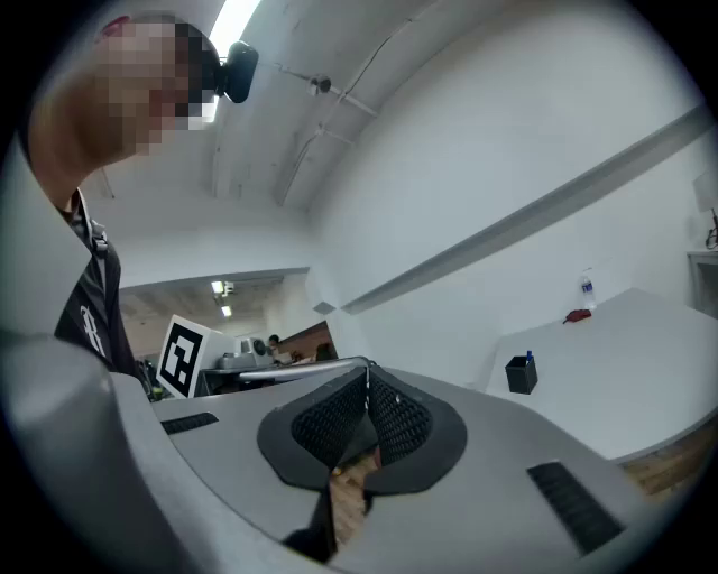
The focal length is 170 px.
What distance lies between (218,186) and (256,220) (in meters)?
0.62

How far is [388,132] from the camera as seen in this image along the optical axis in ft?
3.75

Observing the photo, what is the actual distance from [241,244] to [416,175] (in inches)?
67.97

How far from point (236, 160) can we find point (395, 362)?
2.68 metres

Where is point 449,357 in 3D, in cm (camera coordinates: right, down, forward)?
(65.7, 55.2, 113.0)

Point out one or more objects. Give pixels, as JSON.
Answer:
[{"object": "pen holder", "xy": [518, 372]}]

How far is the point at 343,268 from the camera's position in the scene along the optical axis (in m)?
1.71

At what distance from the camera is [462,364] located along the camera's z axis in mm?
1054

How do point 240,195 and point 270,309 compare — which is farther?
point 270,309

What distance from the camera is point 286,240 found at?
187.0 centimetres

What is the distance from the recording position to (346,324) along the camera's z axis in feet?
6.04

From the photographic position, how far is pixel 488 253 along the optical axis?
2.943 feet

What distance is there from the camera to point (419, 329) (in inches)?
51.58

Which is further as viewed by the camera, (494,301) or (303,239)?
(303,239)

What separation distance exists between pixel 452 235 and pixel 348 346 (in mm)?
1464

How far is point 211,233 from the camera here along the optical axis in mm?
1344

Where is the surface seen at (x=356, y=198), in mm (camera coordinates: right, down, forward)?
(-51, -800, 1498)

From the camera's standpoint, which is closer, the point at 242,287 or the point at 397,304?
the point at 397,304
